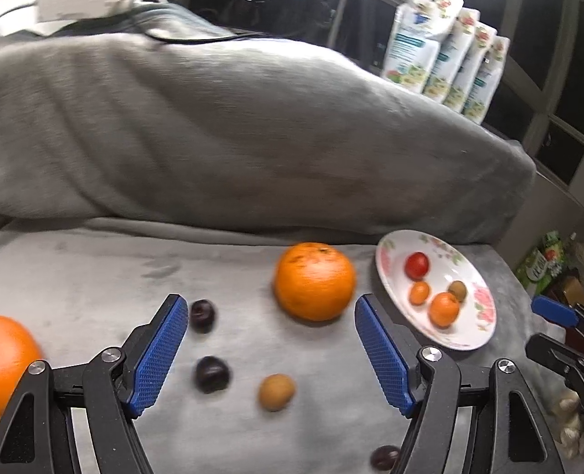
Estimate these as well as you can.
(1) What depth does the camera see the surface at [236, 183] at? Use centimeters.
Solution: 24.7 centimetres.
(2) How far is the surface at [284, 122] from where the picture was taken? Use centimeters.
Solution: 21.5 centimetres.
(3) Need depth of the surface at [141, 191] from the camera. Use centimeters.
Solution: 23.6 centimetres.
